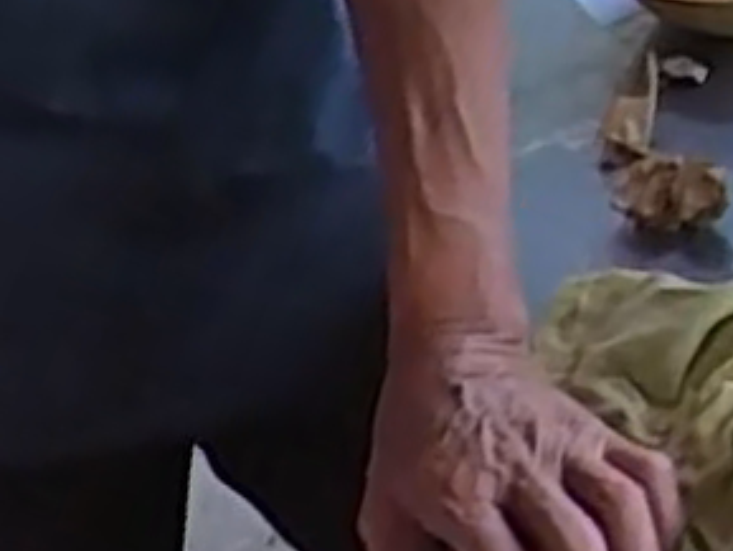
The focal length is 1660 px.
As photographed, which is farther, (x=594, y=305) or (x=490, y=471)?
(x=594, y=305)

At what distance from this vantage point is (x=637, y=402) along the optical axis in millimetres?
664

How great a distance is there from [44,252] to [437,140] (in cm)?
19.8

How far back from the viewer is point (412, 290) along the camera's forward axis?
2.140ft

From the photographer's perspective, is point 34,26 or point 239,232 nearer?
point 34,26

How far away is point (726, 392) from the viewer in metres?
0.631

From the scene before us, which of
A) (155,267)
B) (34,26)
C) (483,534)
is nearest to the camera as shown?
(483,534)

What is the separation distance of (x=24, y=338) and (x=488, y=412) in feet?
0.874

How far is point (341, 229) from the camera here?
2.536ft

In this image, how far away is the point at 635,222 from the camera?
0.763 meters

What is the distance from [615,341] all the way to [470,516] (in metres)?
0.128

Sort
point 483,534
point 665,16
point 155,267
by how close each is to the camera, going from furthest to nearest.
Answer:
point 665,16 → point 155,267 → point 483,534

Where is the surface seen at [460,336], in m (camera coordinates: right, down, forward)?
(0.037, 0.024, 0.655)

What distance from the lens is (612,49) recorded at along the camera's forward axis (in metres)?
0.916

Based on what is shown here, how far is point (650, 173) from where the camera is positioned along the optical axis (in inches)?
29.90

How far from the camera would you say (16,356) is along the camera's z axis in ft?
2.683

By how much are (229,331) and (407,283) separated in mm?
149

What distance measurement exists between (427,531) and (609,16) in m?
0.405

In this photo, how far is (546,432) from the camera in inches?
24.38

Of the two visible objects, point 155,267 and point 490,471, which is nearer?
point 490,471

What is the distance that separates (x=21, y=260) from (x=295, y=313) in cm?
12.6

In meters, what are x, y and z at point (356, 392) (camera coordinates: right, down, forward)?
(-0.005, 0.055, 0.784)

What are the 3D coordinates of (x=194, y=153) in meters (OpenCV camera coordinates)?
(-0.076, -0.054, 0.741)
